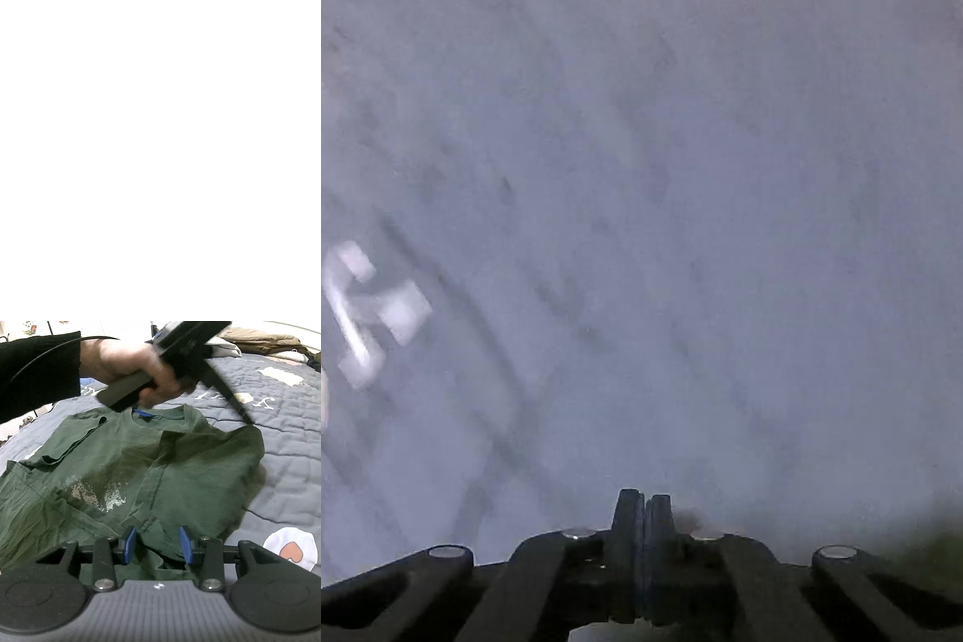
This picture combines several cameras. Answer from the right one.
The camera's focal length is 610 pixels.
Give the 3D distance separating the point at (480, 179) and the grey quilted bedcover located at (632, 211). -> Around 75 millimeters.
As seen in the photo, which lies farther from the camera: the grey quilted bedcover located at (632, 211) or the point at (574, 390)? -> The grey quilted bedcover located at (632, 211) is deeper.
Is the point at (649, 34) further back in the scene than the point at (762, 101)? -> yes
